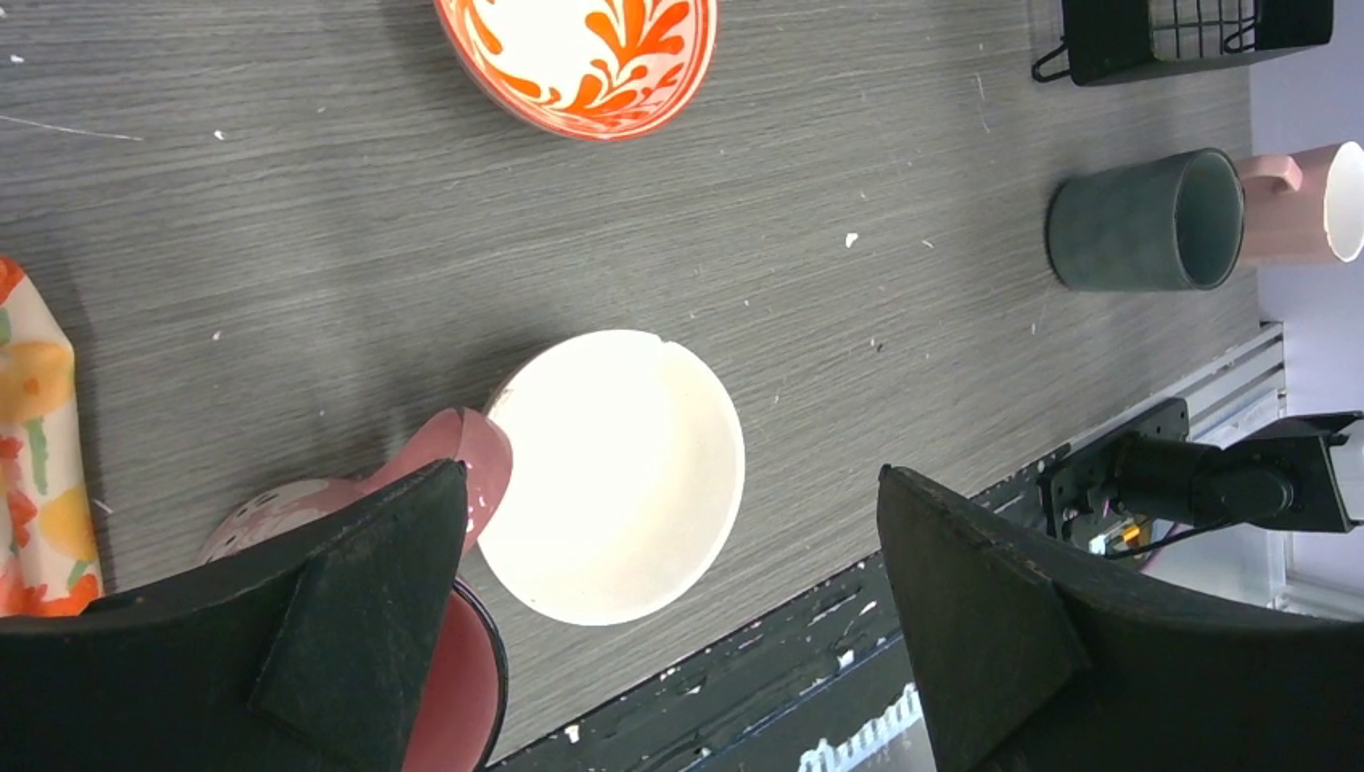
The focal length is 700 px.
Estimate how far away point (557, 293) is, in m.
0.317
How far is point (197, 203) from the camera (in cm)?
24.7
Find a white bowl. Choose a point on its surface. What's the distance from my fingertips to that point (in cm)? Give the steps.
Where the fingertips would meet: pixel (670, 474), depth ≈ 14.9 cm
White bowl: pixel (613, 475), depth ≈ 32.5 cm
Forward = object depth − fingertip depth = 32.5 − 14.9 = 17.6 cm
Right of the fingertips ≈ -2.9 cm
Down from the fingertips ≈ 2.2 cm
Distance = √(forward² + right² + down²) = √(17.6² + (-2.9)² + 2.2²) = 18.0 cm
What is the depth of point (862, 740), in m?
0.437
